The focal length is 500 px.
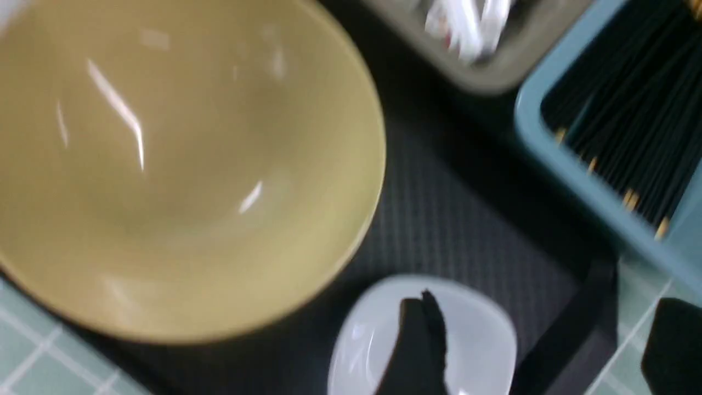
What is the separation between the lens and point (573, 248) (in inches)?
15.95

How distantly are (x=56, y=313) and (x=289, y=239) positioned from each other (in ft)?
0.545

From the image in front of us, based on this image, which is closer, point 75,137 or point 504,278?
point 75,137

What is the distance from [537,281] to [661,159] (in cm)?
15.0

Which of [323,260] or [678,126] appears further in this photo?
[678,126]

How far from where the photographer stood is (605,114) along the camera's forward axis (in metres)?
0.408

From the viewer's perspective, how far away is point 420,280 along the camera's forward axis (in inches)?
13.84

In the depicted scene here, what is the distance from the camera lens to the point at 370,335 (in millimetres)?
346

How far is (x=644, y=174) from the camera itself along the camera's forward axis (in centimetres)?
41.6

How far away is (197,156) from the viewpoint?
34.2 centimetres

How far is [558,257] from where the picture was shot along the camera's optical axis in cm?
40.6

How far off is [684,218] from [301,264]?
0.348 metres

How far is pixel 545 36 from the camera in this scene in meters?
0.324

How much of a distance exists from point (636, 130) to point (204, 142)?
34.4 cm

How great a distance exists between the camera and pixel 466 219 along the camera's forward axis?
0.393m

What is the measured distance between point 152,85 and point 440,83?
208mm

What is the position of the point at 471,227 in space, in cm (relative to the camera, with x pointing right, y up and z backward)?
(8.8, -1.7, -39.4)

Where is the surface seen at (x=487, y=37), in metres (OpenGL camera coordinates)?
(0.084, 0.112, -0.330)

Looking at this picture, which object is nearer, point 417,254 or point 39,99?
point 39,99

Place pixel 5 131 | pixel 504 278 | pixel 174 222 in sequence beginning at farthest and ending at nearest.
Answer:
pixel 504 278
pixel 174 222
pixel 5 131

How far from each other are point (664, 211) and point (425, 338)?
412 millimetres

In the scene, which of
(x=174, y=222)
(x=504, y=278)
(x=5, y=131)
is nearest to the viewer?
(x=5, y=131)

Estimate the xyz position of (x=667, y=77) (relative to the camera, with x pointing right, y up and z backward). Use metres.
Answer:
(0.259, 0.109, -0.422)
